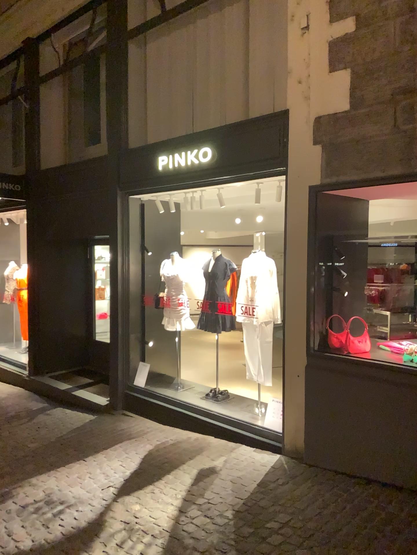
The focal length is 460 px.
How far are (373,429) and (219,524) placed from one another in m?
1.36

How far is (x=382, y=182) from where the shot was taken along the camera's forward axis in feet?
11.7

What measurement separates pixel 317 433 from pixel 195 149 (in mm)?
2995

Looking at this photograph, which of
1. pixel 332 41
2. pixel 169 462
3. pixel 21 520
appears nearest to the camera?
pixel 21 520

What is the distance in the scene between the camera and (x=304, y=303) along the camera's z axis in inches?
156

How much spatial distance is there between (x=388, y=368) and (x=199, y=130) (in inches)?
116

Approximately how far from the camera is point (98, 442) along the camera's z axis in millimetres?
4781

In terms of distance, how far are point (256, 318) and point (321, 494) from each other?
64.6 inches

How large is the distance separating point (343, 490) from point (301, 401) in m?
0.80

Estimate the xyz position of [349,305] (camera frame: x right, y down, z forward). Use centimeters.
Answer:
(131, 32, 426)

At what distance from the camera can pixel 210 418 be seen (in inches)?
194

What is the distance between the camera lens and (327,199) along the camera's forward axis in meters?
4.20

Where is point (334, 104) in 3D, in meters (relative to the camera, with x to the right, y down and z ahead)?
(1.02, -1.35, 3.74)

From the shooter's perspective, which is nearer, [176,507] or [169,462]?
[176,507]

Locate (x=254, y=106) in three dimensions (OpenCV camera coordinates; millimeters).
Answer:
(436, -1553, 4348)

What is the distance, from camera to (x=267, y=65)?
4230 millimetres

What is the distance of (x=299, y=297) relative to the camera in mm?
3986

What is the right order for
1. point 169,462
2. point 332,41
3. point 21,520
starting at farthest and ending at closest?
point 169,462
point 332,41
point 21,520

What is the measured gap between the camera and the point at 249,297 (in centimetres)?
474

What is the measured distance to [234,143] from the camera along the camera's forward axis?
178 inches

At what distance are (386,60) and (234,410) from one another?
3563 millimetres

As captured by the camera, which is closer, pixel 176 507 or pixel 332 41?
pixel 176 507

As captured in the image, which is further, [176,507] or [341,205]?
[341,205]
